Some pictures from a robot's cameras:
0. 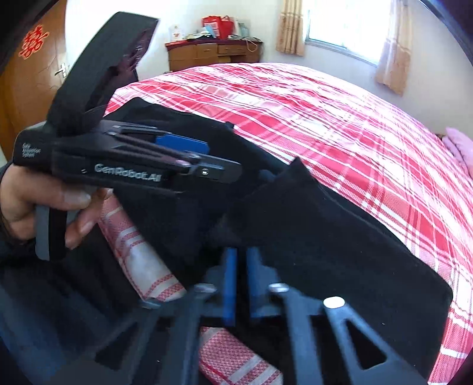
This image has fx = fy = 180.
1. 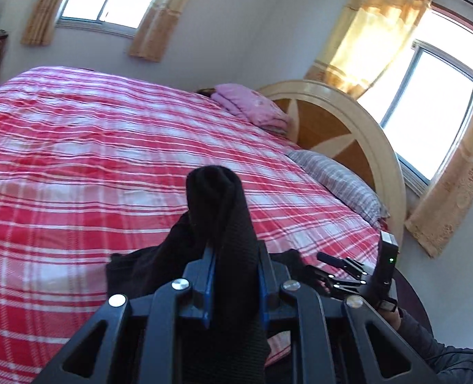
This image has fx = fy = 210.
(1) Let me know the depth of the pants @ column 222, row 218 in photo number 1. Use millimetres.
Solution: 117
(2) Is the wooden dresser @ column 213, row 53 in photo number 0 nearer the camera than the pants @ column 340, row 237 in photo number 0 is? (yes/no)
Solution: No
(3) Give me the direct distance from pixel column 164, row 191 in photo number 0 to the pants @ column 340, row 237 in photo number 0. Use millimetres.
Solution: 126
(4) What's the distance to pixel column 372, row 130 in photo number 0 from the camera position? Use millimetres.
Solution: 321
